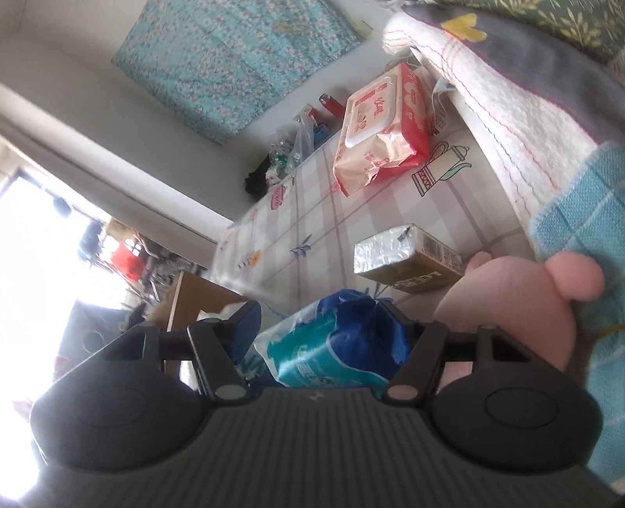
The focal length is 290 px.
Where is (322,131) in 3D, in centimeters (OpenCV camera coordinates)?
(2.7, -63.2, 168.5)

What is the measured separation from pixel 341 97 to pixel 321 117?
0.638 feet

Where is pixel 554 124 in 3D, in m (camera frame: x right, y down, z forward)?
(0.157, -0.075, 0.136)

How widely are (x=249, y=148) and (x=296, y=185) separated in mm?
1612

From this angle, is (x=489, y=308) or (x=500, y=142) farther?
(x=500, y=142)

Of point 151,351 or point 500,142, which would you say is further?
point 500,142

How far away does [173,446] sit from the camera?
0.037 meters

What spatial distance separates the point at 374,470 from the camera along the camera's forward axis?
0.116ft

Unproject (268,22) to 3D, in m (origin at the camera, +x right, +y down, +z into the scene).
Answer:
(-0.281, -1.233, 1.335)

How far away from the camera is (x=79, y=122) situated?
121.2 centimetres

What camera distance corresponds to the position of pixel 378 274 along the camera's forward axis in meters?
0.207

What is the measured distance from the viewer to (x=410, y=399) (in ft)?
0.174

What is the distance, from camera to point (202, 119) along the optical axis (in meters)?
1.793

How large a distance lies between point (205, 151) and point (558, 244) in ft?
6.776

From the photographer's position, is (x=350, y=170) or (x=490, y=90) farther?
(x=350, y=170)

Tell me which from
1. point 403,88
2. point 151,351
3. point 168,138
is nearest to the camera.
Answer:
point 151,351

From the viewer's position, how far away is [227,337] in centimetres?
8.9

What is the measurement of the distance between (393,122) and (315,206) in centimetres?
20.0

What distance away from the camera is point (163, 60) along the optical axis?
56.91 inches

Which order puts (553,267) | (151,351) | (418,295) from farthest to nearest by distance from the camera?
(418,295)
(553,267)
(151,351)

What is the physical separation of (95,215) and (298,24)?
2.665m

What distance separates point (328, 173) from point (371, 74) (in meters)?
1.477

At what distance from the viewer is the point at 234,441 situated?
41mm
